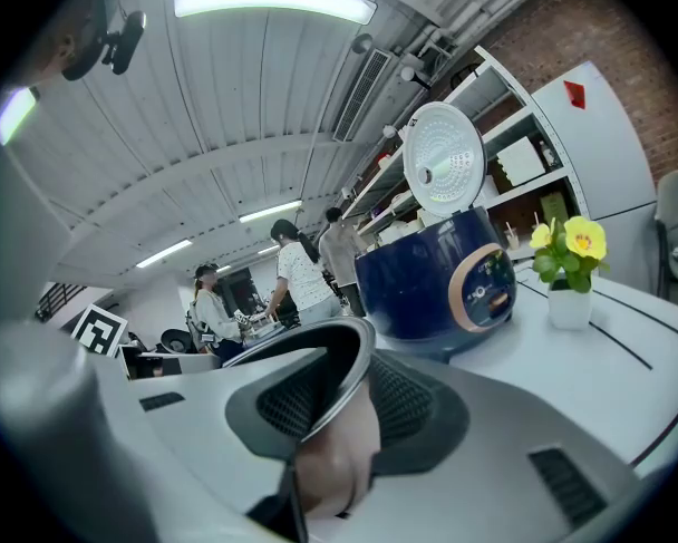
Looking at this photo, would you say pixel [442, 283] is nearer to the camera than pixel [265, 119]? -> yes
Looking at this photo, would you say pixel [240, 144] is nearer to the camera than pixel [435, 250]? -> no
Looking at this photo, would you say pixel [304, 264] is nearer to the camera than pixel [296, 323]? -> yes
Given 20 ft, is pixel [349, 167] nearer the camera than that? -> yes
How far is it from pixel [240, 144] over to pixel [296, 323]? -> 13.4 ft
